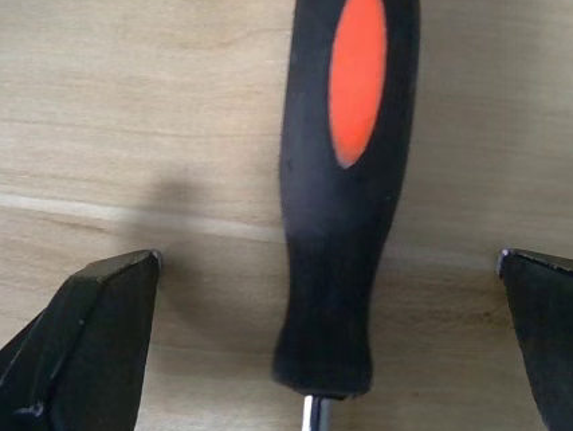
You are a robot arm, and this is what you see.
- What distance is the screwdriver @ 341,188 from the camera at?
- The range from the camera to the screwdriver @ 341,188 is 9 cm.
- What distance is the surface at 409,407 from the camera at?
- The range from the camera to the surface at 409,407 is 10 cm.
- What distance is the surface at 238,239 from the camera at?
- The range from the camera to the surface at 238,239 is 11 cm.
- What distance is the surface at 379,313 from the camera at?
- The range from the camera to the surface at 379,313 is 11 cm.
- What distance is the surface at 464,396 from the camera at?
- The range from the camera to the surface at 464,396 is 10 cm.
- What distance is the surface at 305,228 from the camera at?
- The range from the camera to the surface at 305,228 is 10 cm.
